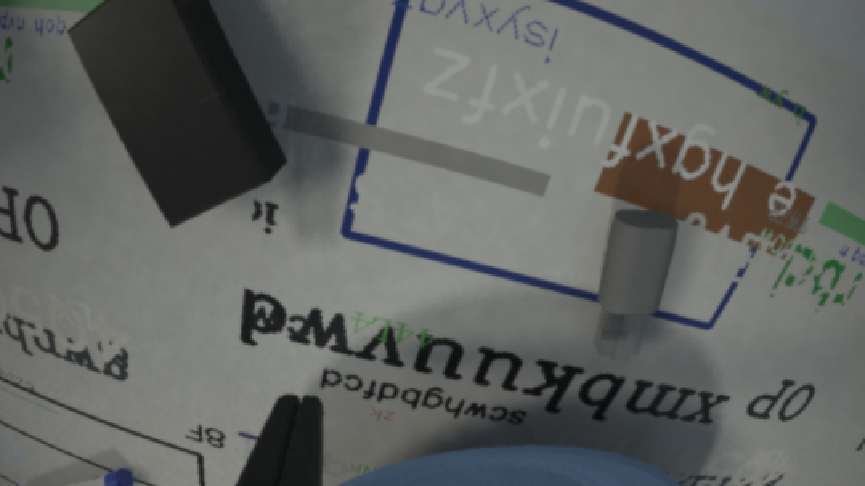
Measured from the fingertips, the block at column 177, row 92 is 3.1 inches away.
The approach-axis offset between the TCP and the plug at column 633, row 279 is 0.4 inches.
The jaws are nearer to one of the spot at pixel column 336, row 356 and the spot at pixel column 12, row 55, namely the spot at pixel column 336, row 356.
The TCP must translate sideways to align with the plug at column 633, row 279, by 3.2 inches right.
